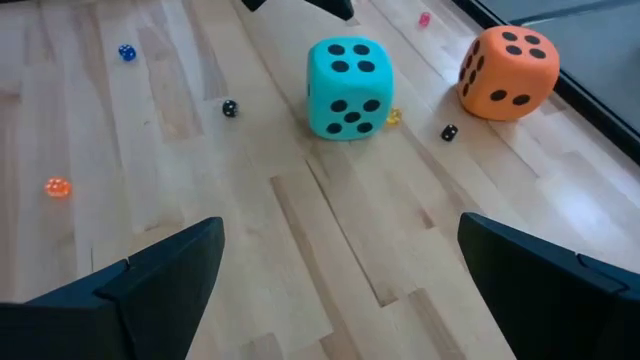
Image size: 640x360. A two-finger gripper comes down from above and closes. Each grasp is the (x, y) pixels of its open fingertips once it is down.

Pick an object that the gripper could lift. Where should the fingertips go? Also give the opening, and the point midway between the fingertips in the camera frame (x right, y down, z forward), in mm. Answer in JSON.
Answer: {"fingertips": [[40, 204], [79, 176]], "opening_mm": 39, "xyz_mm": [-244, 11, 306]}

